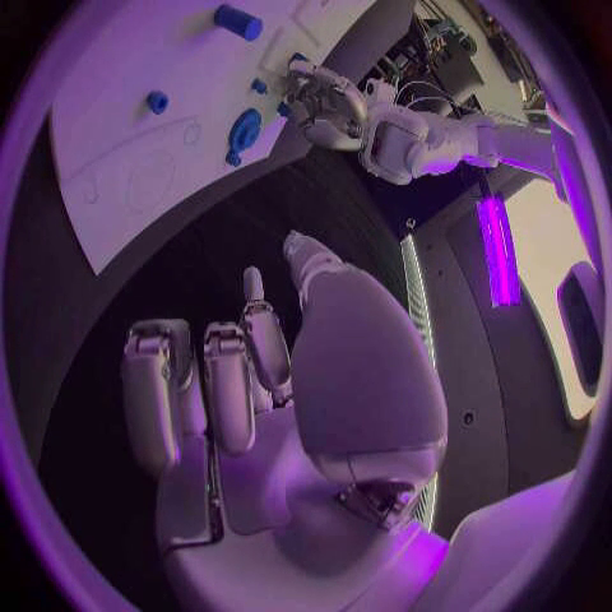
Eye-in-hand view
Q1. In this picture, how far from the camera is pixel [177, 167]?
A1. 0.149 m

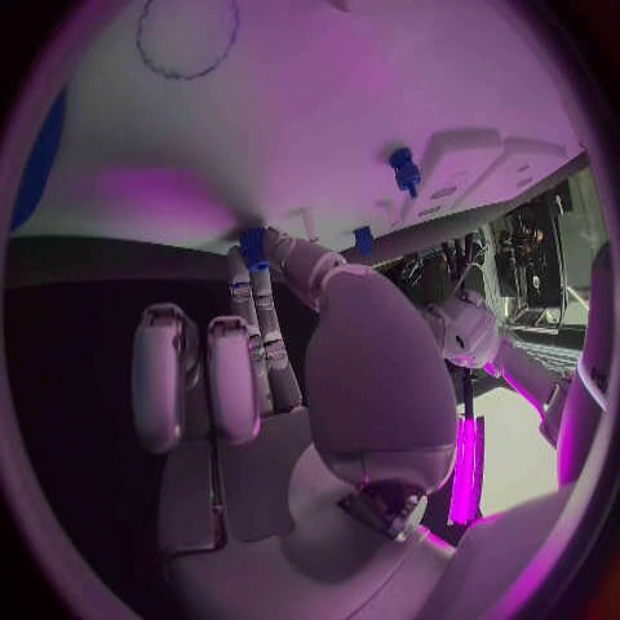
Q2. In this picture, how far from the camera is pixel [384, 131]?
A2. 0.060 m

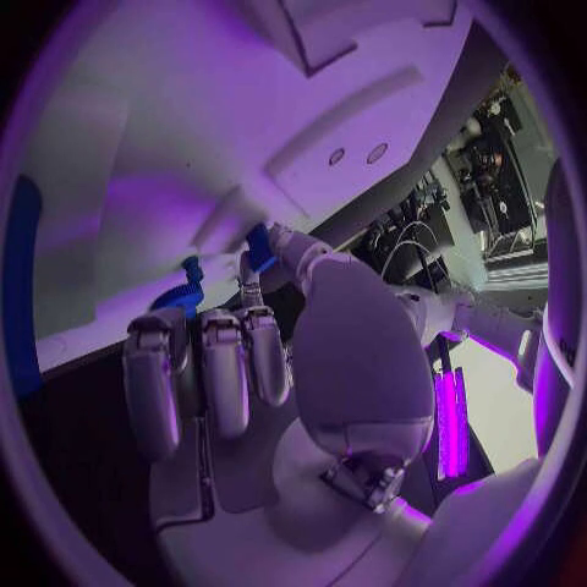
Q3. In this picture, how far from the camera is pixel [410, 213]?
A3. 0.521 m

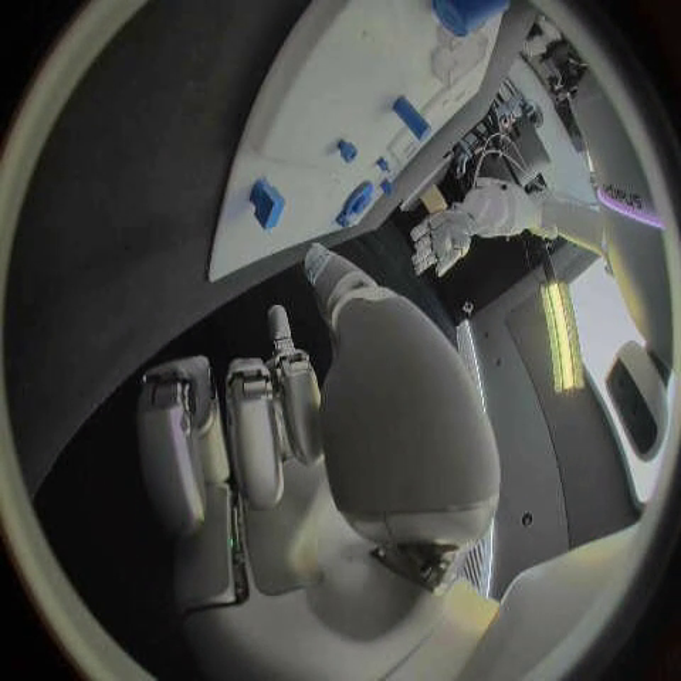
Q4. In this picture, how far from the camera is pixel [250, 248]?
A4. 0.183 m

